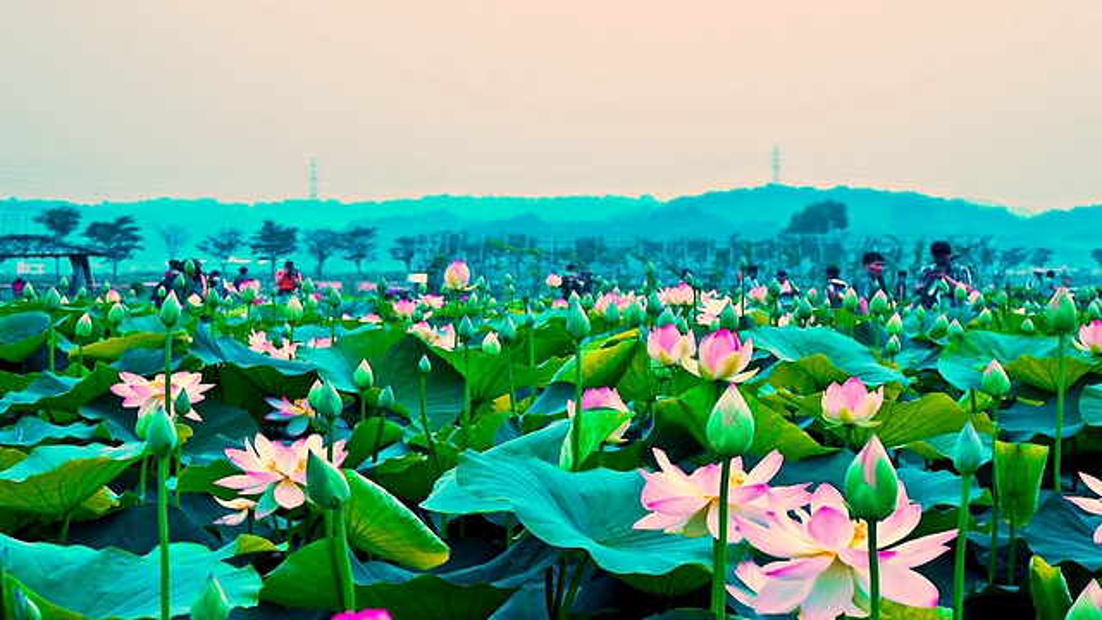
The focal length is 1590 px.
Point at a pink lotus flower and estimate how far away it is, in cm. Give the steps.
Position in the image: (703, 496)
Edge pixels: (643, 503), (804, 488)
Span in the image = √((804 - 643)² + (503 - 488)²) = 162 px
True span ≈ 20.9 cm
Depth = focal length · true span / span in the image = 1590 · 20.9 / 162 = 205.1 cm
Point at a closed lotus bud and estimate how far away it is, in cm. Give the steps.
Position in the image: (872, 483)
Edge pixels: (870, 520), (873, 436)
Span in the image = √((873 - 870)² + (520 - 436)²) = 84 px
True span ≈ 9.6 cm
Depth = focal length · true span / span in the image = 1590 · 9.6 / 84 = 181.7 cm
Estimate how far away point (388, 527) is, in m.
2.30
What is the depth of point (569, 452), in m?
2.55
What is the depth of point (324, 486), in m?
1.96
